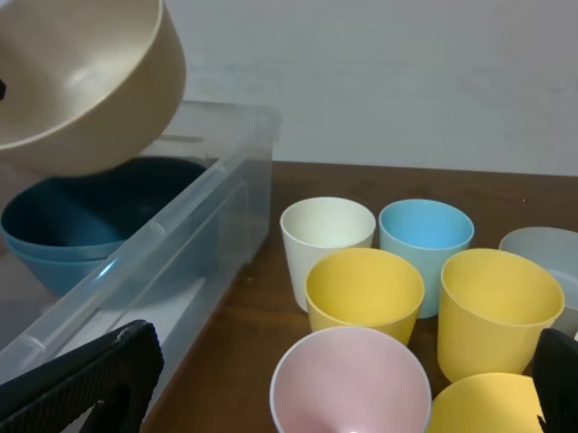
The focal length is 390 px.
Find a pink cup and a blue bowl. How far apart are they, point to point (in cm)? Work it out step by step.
Pink cup: at (351, 385), depth ≈ 23.0 cm
Blue bowl: at (70, 220), depth ≈ 36.0 cm
Difference in the image plane ≈ 27.4 cm
Depth difference = 36.0 - 23.0 = 13.0 cm
Total distance = sqrt(difference in the image plane^2 + depth difference^2) = sqrt(27.4^2 + 13.0^2) = 30.3 cm
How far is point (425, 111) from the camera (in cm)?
56.3
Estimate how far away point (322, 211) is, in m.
0.348
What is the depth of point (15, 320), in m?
0.320
